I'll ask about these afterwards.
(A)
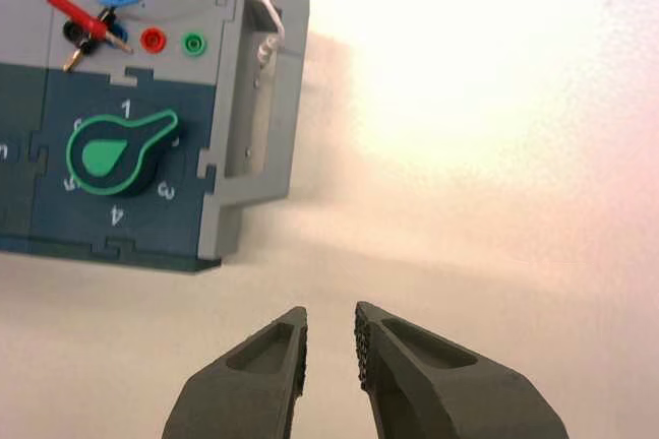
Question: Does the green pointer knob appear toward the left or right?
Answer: left

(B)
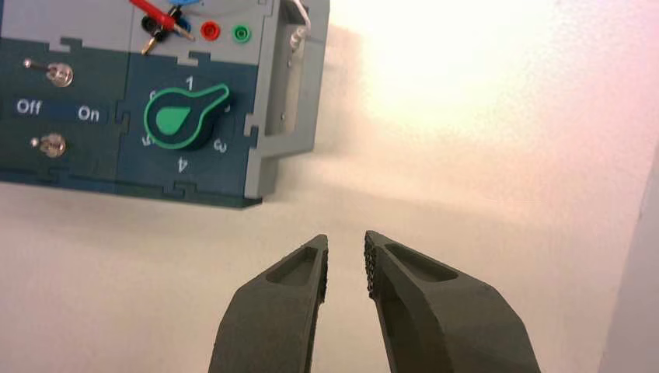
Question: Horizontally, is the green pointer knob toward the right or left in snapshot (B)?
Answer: left

